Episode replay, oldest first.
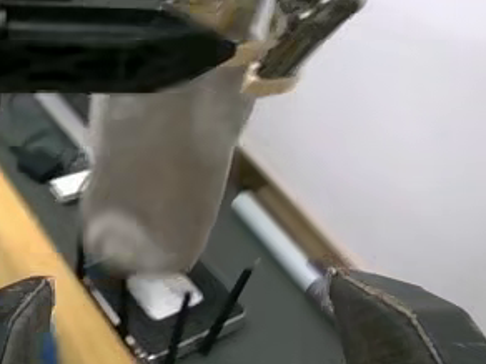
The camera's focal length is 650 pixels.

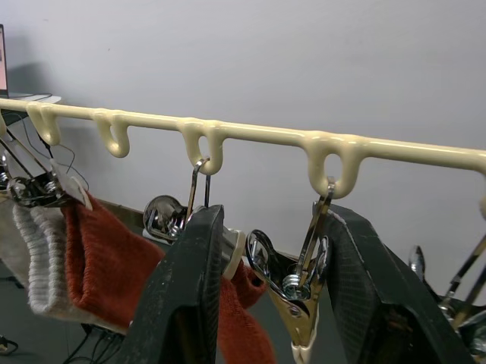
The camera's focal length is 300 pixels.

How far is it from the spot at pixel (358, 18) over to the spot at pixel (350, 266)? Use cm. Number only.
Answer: 72.8
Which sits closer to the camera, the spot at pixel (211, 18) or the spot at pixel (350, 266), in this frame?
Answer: spot at pixel (350, 266)
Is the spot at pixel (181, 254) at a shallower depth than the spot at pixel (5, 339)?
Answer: Yes.
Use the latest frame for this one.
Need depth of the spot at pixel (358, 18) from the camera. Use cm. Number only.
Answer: 65.2
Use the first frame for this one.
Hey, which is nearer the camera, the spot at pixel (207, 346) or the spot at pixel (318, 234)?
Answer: spot at pixel (207, 346)
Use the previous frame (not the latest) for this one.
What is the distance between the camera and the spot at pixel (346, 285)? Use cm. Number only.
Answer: 10.1
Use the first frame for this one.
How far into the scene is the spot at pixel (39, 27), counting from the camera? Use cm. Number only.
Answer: 17.7
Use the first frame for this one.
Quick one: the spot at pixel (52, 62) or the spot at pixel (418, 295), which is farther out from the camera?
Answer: spot at pixel (52, 62)
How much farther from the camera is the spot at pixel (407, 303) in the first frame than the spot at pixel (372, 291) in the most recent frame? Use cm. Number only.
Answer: 2.3
